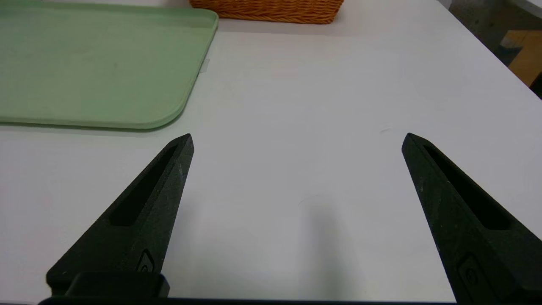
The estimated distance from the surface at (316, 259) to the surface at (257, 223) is 4.8cm.
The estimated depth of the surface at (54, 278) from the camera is 5.8cm.
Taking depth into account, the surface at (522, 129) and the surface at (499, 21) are 72.2cm apart.
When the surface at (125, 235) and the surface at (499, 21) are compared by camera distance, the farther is the surface at (499, 21).
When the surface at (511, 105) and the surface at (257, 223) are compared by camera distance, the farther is the surface at (511, 105).
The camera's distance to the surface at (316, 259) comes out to 18.5cm.
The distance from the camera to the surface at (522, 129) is 28.2cm.
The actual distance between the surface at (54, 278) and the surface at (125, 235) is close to 1.6cm.
